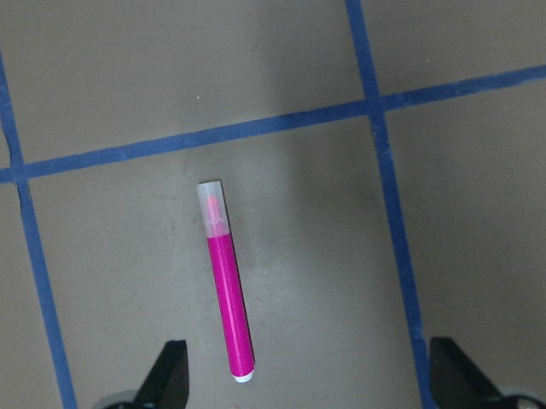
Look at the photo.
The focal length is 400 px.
To line the gripper up with the pen, it needs to move 4 centimetres to the left.
The approach depth from the fingertips to the pen is about 9 centimetres.
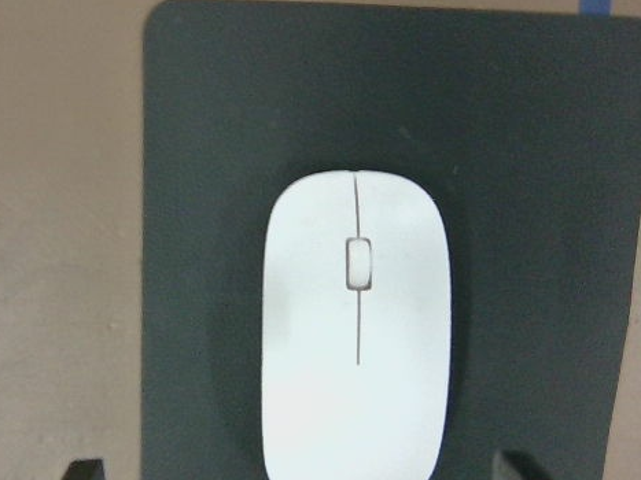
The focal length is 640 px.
To line the gripper up with the mouse @ <356, 335>, it needs to move 2 centimetres to the right.
The approach depth from the fingertips to the mouse @ <356, 335> is about 4 centimetres.
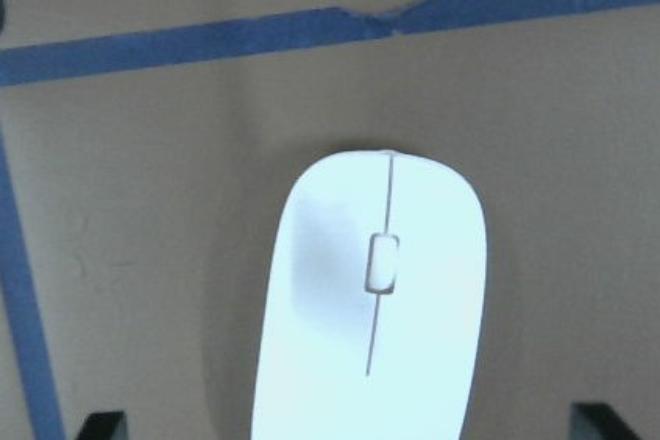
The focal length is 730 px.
To line the gripper up with the mouse @ <369, 331>, it needs to move 1 centimetre to the right.
The approach depth from the fingertips to the mouse @ <369, 331> is about 4 centimetres.
